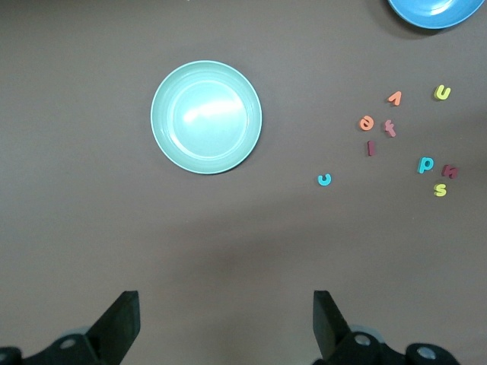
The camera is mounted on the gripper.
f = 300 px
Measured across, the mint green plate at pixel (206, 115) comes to 197 mm.
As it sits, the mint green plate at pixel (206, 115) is 20 mm tall.
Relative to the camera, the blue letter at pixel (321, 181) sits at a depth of 567 mm.
